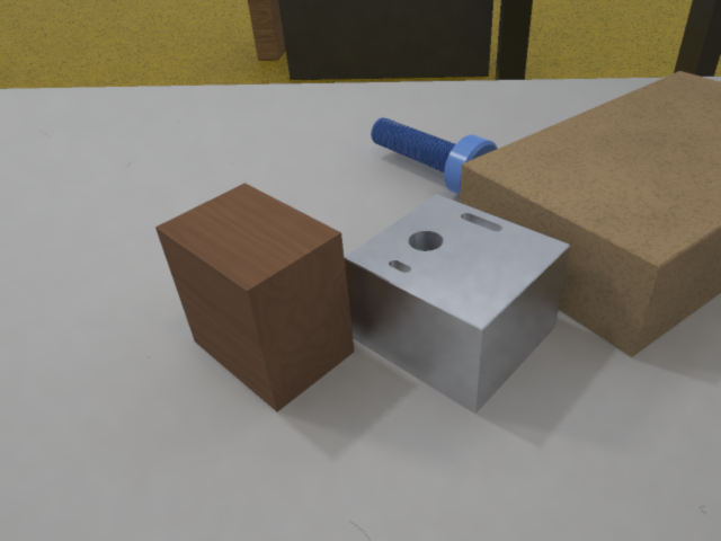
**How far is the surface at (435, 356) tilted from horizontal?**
90 deg

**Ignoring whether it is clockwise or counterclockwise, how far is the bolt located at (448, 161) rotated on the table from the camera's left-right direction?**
48 deg

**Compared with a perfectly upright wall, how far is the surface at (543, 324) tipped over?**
0 deg

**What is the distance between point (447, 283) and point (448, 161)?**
0.14 meters

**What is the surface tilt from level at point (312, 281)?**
90 deg

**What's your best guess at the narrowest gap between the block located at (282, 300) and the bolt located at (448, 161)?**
0.13 meters

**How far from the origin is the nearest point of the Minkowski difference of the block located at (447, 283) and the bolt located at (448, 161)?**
0.06 meters

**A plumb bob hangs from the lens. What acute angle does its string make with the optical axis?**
52 deg

